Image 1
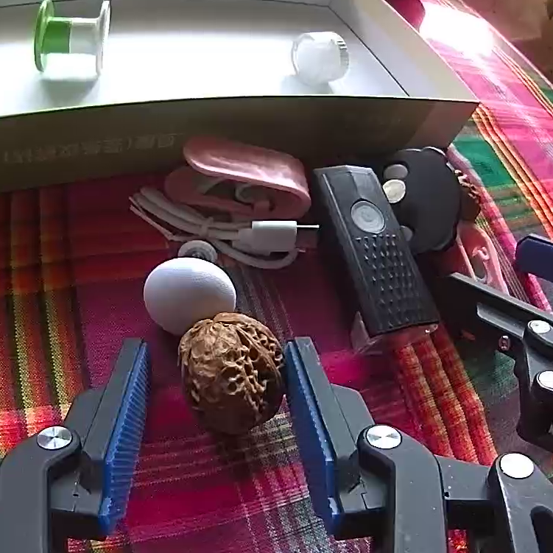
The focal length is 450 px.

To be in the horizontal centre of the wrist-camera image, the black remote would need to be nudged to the left.
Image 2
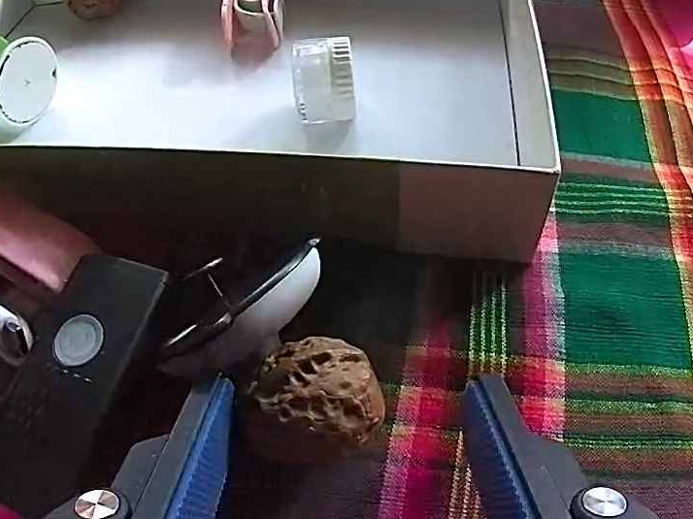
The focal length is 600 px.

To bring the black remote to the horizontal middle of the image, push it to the right.
